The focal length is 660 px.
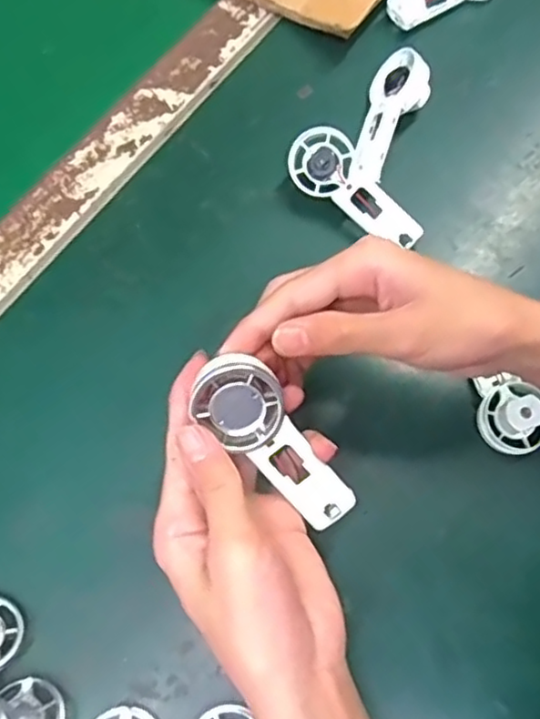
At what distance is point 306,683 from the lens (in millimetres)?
253

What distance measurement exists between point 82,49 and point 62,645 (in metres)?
0.407

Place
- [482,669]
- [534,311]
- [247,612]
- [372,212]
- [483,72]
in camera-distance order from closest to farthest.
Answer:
[247,612] → [534,311] → [482,669] → [372,212] → [483,72]

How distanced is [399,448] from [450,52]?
0.900ft

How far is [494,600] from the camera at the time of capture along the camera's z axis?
34.3 cm

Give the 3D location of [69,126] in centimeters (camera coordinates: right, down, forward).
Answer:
(-14.8, -17.5, 51.4)

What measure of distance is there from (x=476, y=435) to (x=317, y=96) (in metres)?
0.246

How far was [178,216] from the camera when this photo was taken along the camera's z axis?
1.367 ft

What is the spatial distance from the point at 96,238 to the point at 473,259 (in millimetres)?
232

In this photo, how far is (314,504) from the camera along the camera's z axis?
30.3 centimetres

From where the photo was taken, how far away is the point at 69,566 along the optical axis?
35.9 cm

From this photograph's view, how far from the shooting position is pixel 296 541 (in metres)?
0.295

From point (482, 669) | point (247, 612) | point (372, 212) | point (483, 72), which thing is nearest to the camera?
point (247, 612)

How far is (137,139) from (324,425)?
22.6 centimetres

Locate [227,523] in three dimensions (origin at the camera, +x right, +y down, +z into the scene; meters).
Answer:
(-0.016, 0.066, 0.264)

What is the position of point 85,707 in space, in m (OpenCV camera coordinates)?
(-0.091, 0.174, 0.336)

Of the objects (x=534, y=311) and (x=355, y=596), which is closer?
(x=534, y=311)

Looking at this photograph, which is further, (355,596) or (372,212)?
(372,212)

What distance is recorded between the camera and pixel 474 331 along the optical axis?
276mm

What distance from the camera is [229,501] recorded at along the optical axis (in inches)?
10.62

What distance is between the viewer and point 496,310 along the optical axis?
0.280m

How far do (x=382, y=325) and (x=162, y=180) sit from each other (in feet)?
0.687

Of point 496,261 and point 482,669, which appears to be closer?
point 482,669
